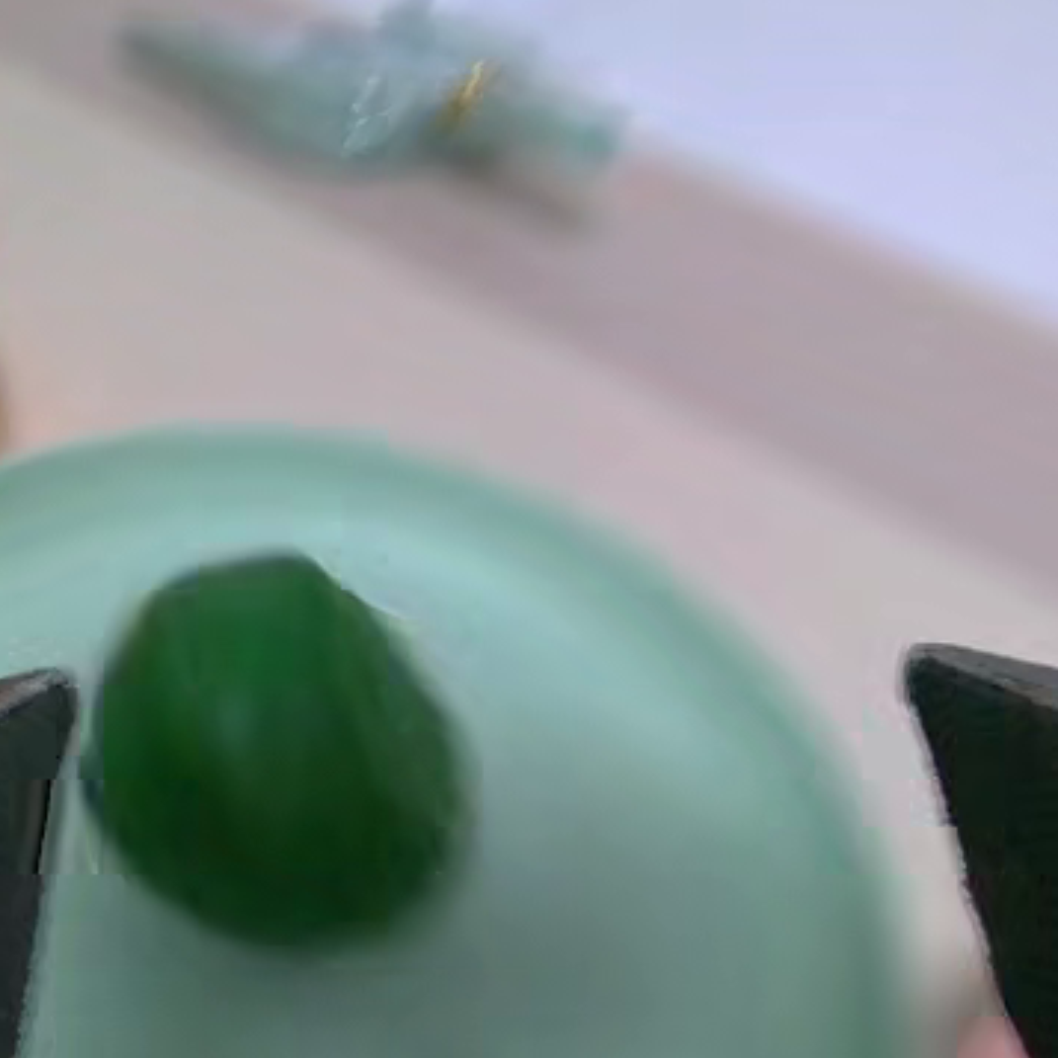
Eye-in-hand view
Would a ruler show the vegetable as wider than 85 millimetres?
No
